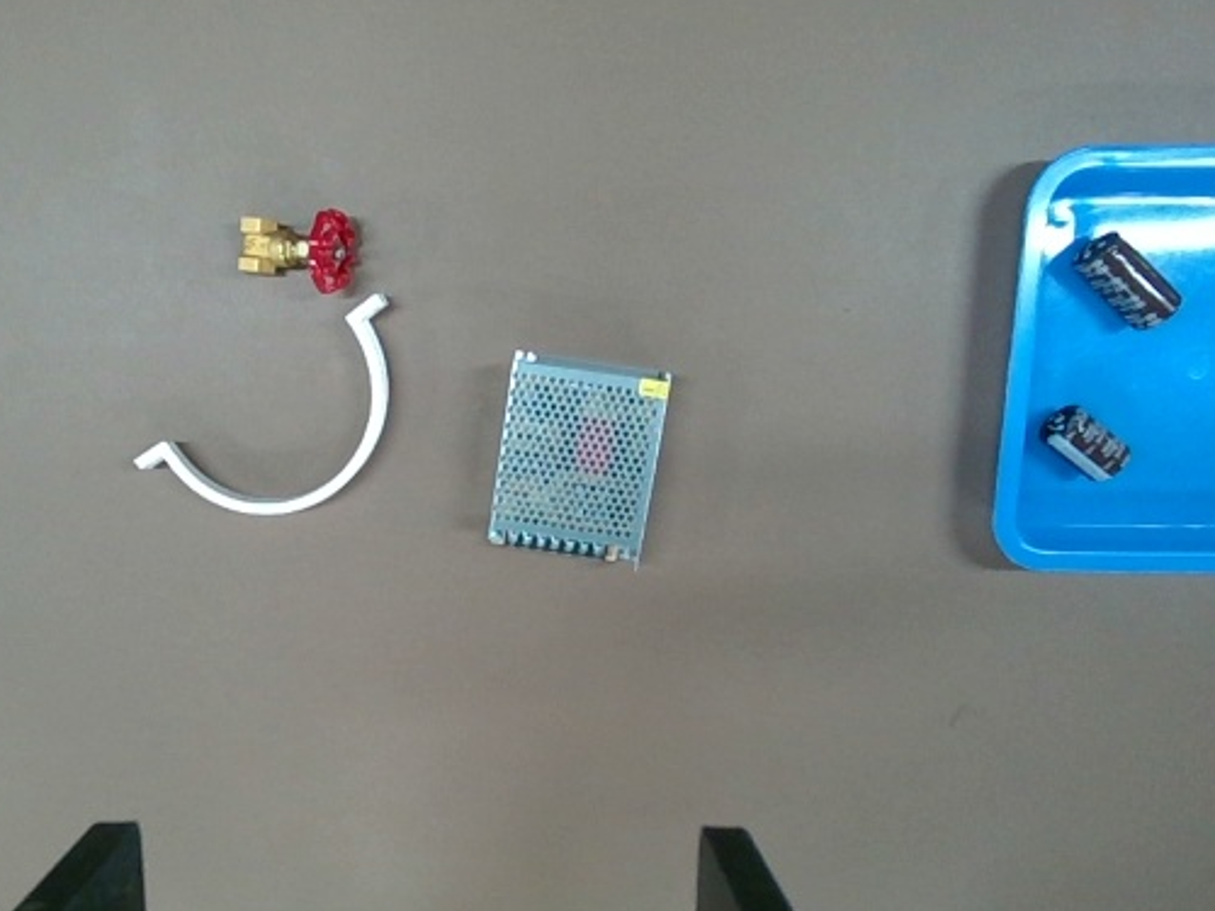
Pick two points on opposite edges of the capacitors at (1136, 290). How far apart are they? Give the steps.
Actual size ≈ 6.9 cm
Endpoints: (1088, 242), (1165, 320)
Size in the image = sqrt((1165 - 1088)^2 + (320 - 242)^2) = 110 px
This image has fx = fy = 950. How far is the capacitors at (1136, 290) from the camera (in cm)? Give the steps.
Depth = focal length * actual size / size in the image = 950 * 6.9 / 110 = 59.6 cm
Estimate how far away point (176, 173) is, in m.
0.611
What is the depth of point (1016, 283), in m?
0.610
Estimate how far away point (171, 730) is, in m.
0.685
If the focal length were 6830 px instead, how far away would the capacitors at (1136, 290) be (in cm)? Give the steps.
Depth = focal length * actual size / size in the image = 6830 * 6.9 / 110 = 428.4 cm
